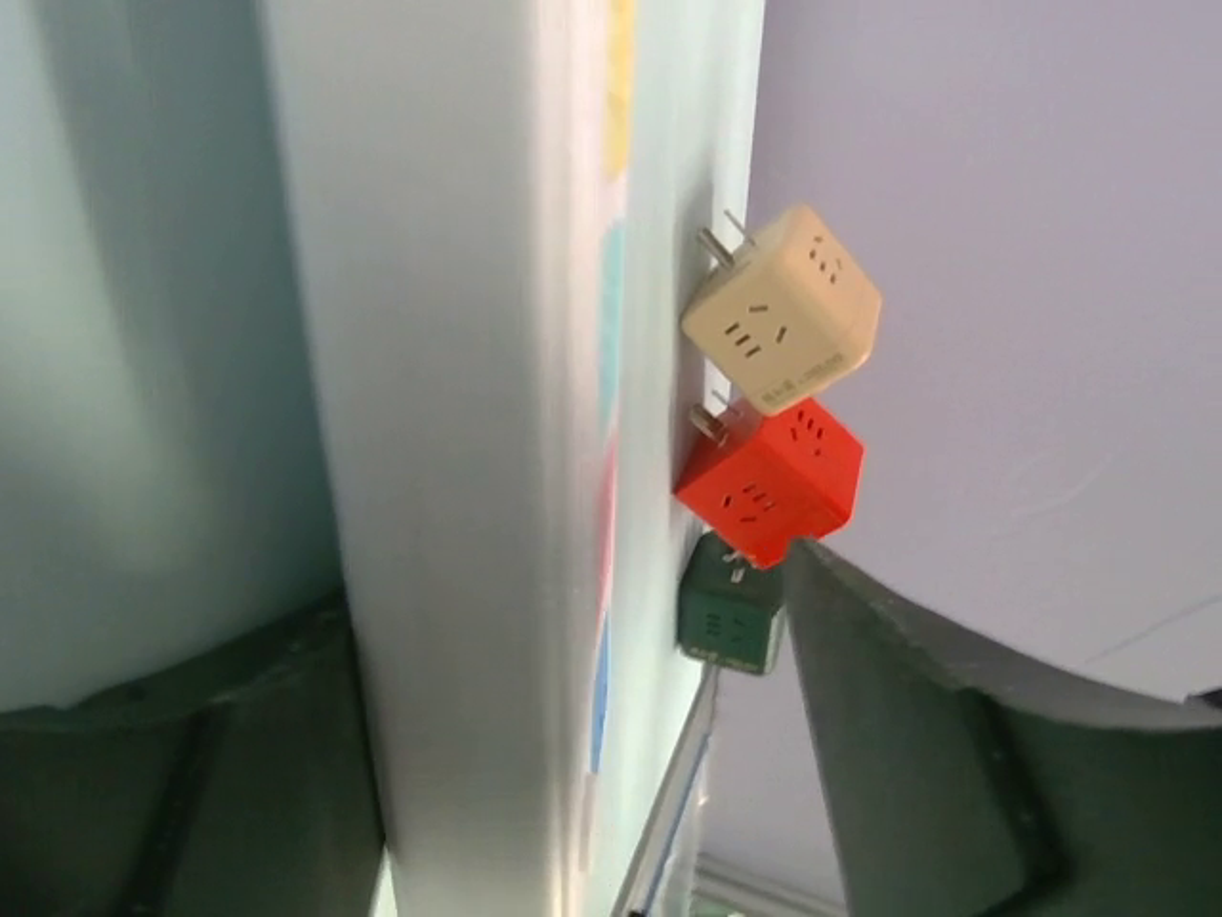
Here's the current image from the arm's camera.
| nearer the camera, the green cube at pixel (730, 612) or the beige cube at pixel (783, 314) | beige cube |
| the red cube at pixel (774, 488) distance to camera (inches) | 13.3 |
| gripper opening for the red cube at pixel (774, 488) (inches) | 3.1 |
